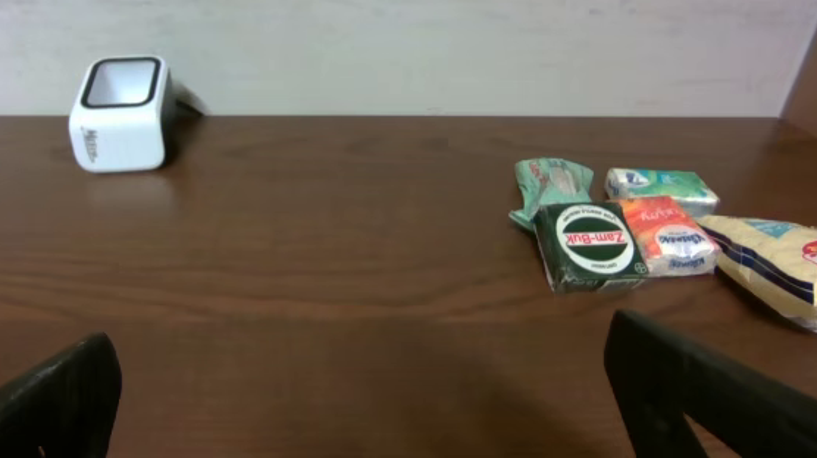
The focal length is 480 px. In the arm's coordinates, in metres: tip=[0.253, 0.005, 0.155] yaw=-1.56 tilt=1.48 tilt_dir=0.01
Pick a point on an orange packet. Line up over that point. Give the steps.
Orange packet: pixel (664, 235)
Spot straight below the gripper: below the picture
Error right in the picture ≈ 0.233 m
Error up in the picture ≈ 0.227 m
Picture right, in the arm's axes = (cos(yaw), sin(yaw)) = (cos(-1.56), sin(-1.56)) = (0.011, -1.000)
Picture up, in the arm's axes = (-sin(yaw), cos(yaw)) = (1.000, 0.011)
Move = error right × picture right + error up × picture up = 0.233 × (0.011, -1.000) + 0.227 × (1.000, 0.011) = (0.230, -0.231) m
Target = tip + move = (0.253, 0.005) + (0.230, -0.231) = (0.483, -0.226) m
Distance to move = √(0.230² + (-0.231)²) = 0.326 m
Lined up before the move (within 0.02 m)? 0.326 ≥ 0.02, so no
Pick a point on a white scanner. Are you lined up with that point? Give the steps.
White scanner: pixel (119, 113)
Spot straight below the gripper: below the picture
Error right in the picture ≈ -0.225 m
Error up in the picture ≈ 0.369 m
Picture right, in the arm's axes = (cos(yaw), sin(yaw)) = (cos(-1.56), sin(-1.56)) = (0.011, -1.000)
Picture up, in the arm's axes = (-sin(yaw), cos(yaw)) = (1.000, 0.011)
Move = error right × picture right + error up × picture up = -0.225 × (0.011, -1.000) + 0.369 × (1.000, 0.011) = (0.367, 0.229) m
Target = tip + move = (0.253, 0.005) + (0.367, 0.229) = (0.620, 0.234) m
Distance to move = √(0.367² + 0.229²) = 0.433 m
Lined up (within 0.02 m)? 0.433 ≥ 0.02, so no
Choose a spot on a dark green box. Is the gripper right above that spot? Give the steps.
Dark green box: pixel (591, 244)
Spot straight below the gripper: below the picture
Error right in the picture ≈ 0.172 m
Error up in the picture ≈ 0.214 m
Picture right, in the arm's axes = (cos(yaw), sin(yaw)) = (cos(-1.56), sin(-1.56)) = (0.011, -1.000)
Picture up, in the arm's axes = (-sin(yaw), cos(yaw)) = (1.000, 0.011)
Move = error right × picture right + error up × picture up = 0.172 × (0.011, -1.000) + 0.214 × (1.000, 0.011) = (0.216, -0.170) m
Target = tip + move = (0.253, 0.005) + (0.216, -0.170) = (0.469, -0.165) m
Distance to move = √(0.216² + (-0.170)²) = 0.275 m
Lined up (within 0.02 m)? 0.275 ≥ 0.02, so no
